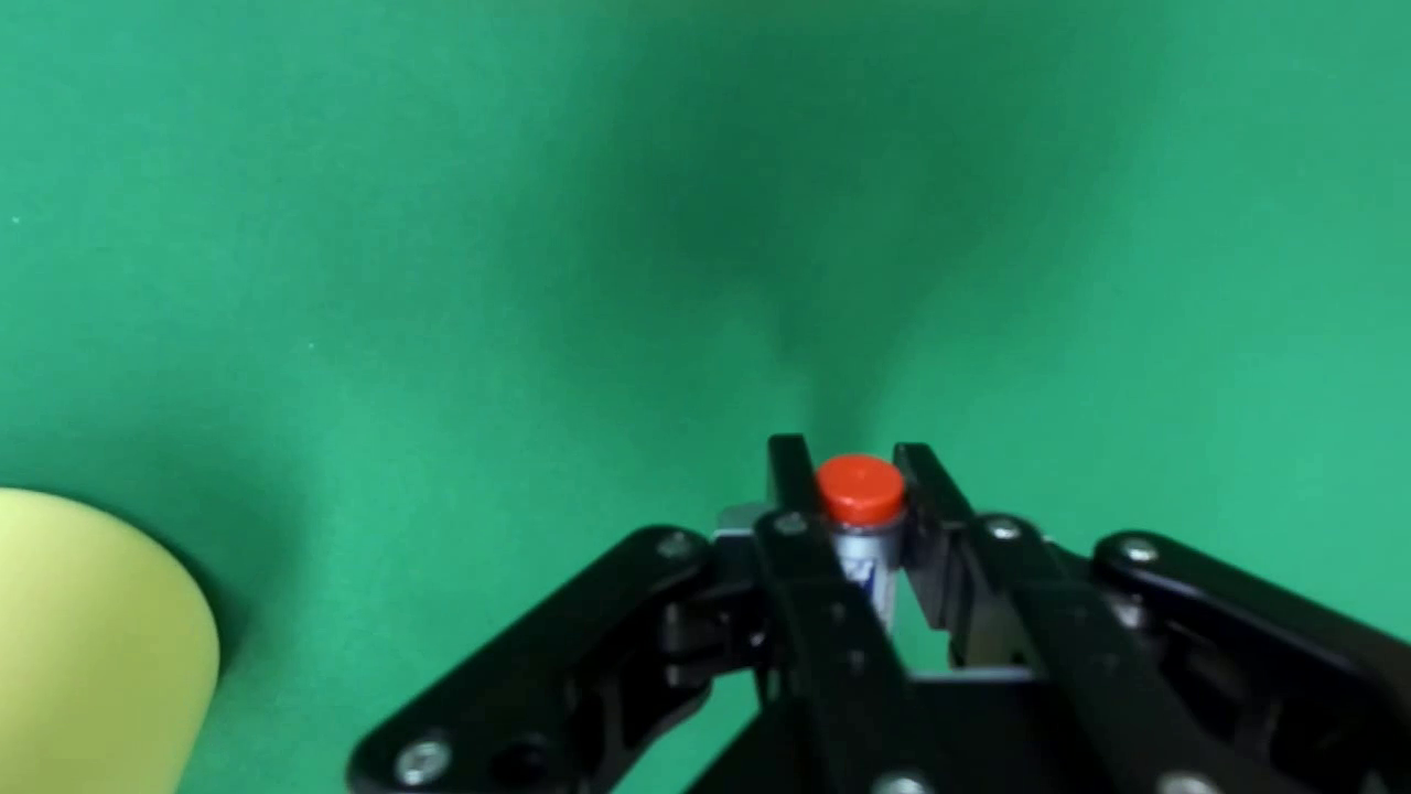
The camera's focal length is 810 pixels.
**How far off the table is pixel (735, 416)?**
about 0.000 m

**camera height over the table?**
about 0.189 m

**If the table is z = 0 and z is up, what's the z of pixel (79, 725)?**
about 0.060 m

